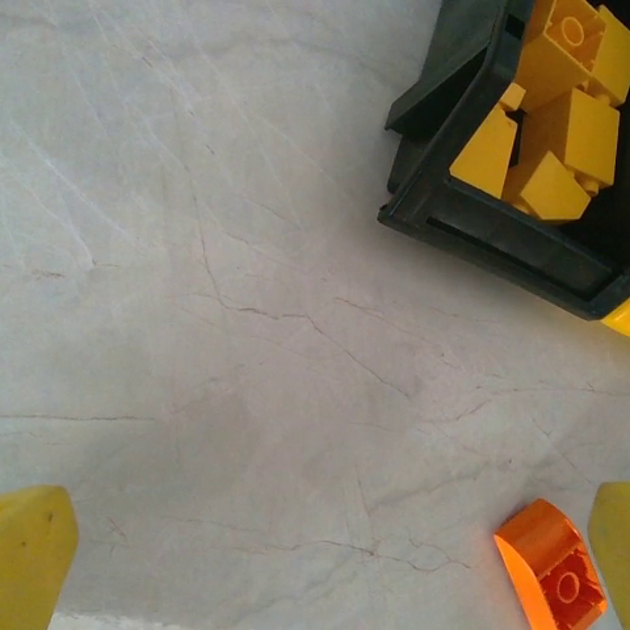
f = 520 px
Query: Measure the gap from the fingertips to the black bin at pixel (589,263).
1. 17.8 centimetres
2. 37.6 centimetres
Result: 1. 17.8 centimetres
